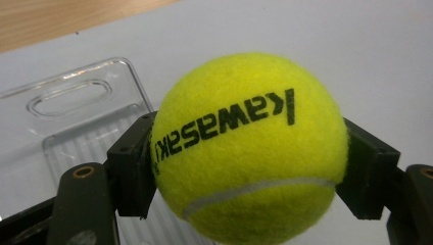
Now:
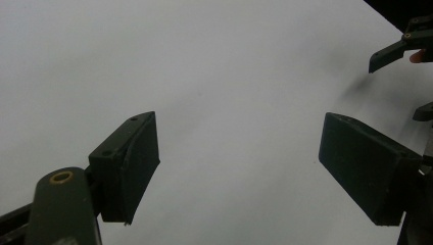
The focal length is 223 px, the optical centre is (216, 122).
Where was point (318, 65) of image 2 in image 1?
out of view
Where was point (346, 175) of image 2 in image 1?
on the gripper
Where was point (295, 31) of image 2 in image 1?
out of view
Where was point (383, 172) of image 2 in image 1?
on the gripper
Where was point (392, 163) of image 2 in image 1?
on the gripper
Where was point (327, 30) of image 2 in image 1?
out of view
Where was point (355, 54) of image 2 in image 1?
out of view
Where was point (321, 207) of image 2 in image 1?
out of view
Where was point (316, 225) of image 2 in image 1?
out of view
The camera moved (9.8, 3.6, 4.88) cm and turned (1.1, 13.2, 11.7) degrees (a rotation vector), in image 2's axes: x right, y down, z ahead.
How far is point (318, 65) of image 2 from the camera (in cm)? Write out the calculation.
Match in image 1: out of view, so can't triangulate
Estimated depth ≈ 30.0 cm
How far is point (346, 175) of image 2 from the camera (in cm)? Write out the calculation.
Match in image 1: it moves with the camera, so can't triangulate
Estimated depth ≈ 8.7 cm
